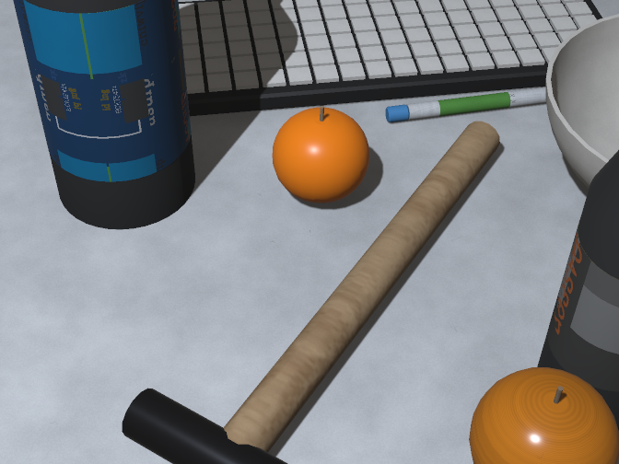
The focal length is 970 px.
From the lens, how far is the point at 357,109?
0.692m

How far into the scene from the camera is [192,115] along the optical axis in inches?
26.83

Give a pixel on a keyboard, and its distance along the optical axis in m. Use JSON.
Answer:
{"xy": [366, 49], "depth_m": 0.715}

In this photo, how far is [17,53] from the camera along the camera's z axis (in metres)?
0.735

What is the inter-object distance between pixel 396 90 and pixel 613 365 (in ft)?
0.972

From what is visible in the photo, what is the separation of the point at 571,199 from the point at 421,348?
0.162m

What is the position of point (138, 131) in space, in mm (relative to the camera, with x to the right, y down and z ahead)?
(-97, -57, 555)

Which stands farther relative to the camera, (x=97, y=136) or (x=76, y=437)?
(x=97, y=136)

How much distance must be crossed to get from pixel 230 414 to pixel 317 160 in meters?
0.163

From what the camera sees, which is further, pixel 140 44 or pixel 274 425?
pixel 140 44

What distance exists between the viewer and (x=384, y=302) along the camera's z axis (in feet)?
1.853

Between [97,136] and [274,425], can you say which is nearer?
[274,425]

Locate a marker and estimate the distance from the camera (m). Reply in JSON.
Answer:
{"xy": [465, 105], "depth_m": 0.682}

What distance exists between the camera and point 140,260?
0.587 meters

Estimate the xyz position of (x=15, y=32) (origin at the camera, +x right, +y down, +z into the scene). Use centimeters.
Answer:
(-22.7, -15.4, 75.4)

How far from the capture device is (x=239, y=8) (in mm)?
751

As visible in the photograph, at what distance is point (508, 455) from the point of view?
0.436 m

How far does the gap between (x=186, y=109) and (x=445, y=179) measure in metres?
0.164

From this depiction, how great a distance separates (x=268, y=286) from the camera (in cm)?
57.3
